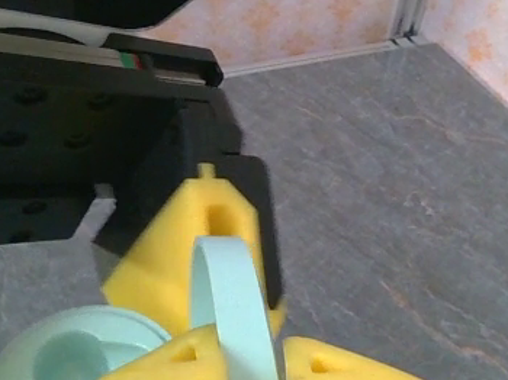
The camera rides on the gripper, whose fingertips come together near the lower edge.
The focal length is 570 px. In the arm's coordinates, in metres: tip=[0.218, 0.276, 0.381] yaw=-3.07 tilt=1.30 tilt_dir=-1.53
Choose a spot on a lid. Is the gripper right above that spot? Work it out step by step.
Lid: pixel (230, 292)
Spot straight below the gripper: (272, 362)
Offset right in the picture ≈ -0.008 m
Offset up in the picture ≈ 0.007 m
Picture right, in the arm's axes = (cos(yaw), sin(yaw)) = (cos(-3.07), sin(-3.07)) = (-0.997, -0.072)
Picture up, in the arm's axes = (-sin(yaw), cos(yaw)) = (0.072, -0.997)
Move = offset right · picture right + offset up · picture up = -0.008 · (-0.997, -0.072) + 0.007 · (0.072, -0.997) = (0.008, -0.006) m
Target = tip + move = (0.218, 0.276) + (0.008, -0.006) = (0.226, 0.270) m
Distance to move = √(0.008² + (-0.006)²) = 0.010 m
Lined up (within 0.02 m)? 0.010 < 0.02, so yes
